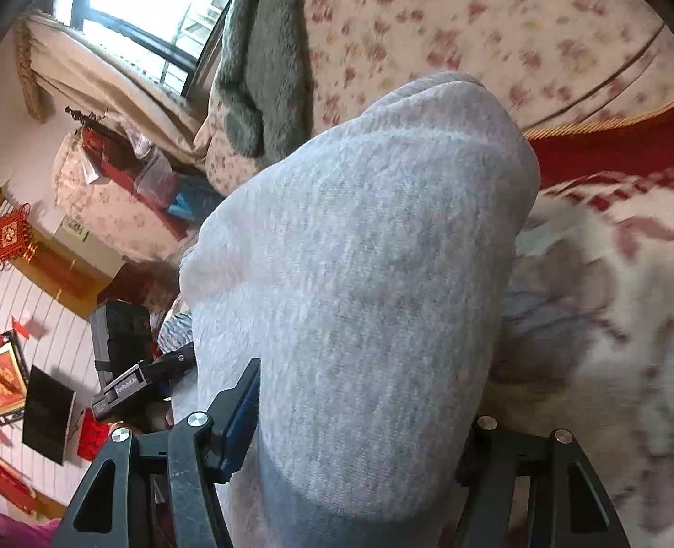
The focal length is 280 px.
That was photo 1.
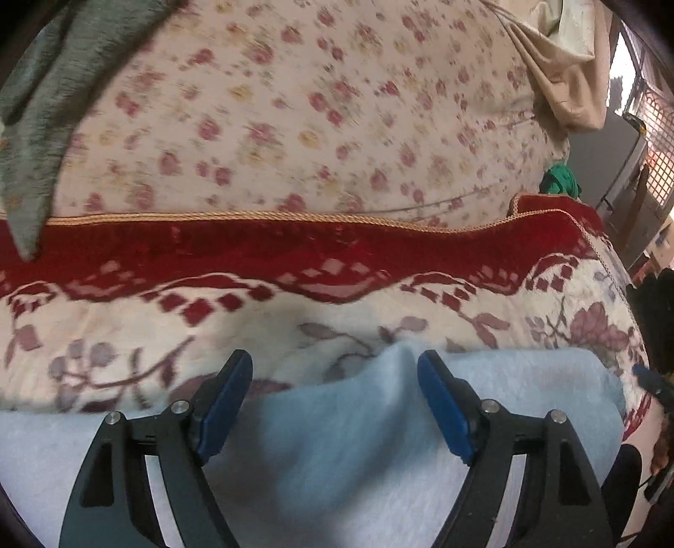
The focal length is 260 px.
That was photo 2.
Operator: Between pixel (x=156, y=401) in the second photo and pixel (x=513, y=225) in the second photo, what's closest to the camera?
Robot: pixel (x=156, y=401) in the second photo
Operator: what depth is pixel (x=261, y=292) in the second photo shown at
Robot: 24.1 cm
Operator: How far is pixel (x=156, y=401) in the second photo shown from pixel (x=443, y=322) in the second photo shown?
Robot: 27.2 cm
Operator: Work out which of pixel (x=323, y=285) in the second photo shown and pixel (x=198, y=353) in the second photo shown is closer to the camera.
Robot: pixel (x=198, y=353) in the second photo shown
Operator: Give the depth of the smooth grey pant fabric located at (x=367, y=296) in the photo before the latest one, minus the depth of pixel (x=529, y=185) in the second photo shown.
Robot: -35.2 cm
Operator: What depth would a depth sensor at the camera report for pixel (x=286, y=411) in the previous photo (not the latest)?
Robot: 8.3 cm
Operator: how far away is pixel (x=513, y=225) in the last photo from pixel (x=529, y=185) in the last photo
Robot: 15.2 cm
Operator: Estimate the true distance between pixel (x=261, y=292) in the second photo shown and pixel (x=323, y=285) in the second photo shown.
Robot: 6.4 cm
